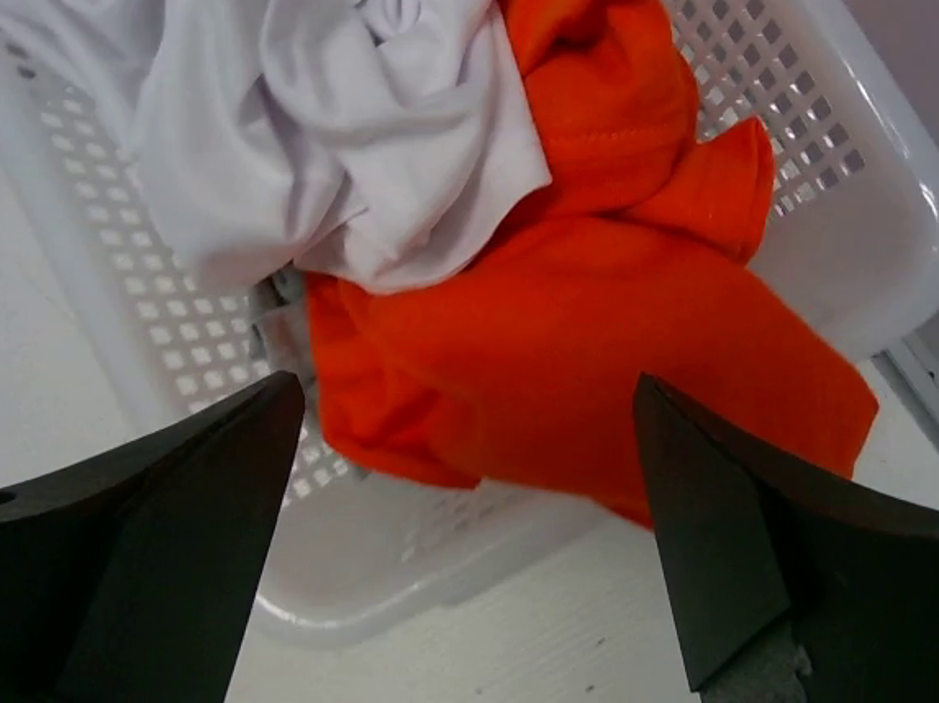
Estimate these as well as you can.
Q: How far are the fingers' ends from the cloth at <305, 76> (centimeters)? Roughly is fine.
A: 11
